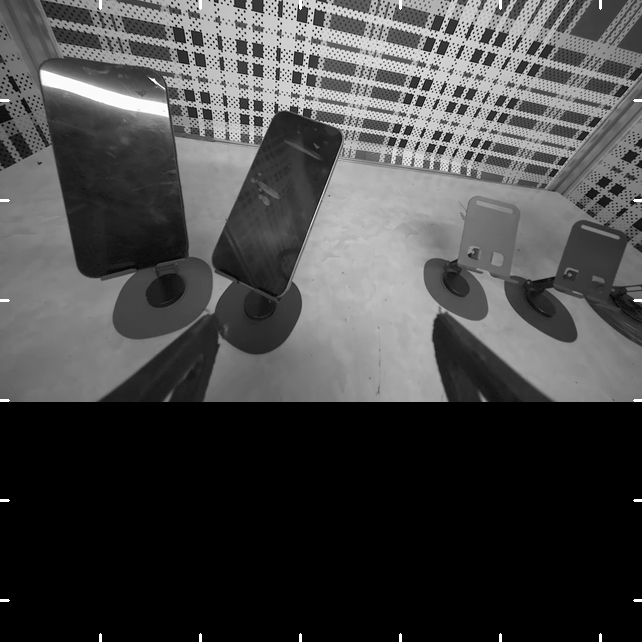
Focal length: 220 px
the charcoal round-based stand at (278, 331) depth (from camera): 22.3 centimeters
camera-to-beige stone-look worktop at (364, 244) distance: 33.5 centimeters
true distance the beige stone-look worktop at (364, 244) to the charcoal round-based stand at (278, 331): 16.5 centimeters
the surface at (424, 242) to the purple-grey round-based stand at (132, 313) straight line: 37.3 centimeters
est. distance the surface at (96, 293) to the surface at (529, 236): 64.2 centimeters
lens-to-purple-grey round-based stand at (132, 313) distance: 21.1 centimeters
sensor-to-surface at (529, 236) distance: 42.6 centimeters
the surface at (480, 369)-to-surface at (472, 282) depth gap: 24.8 centimeters
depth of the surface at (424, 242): 36.2 centimeters
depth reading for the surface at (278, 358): 20.7 centimeters
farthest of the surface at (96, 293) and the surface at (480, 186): the surface at (480, 186)
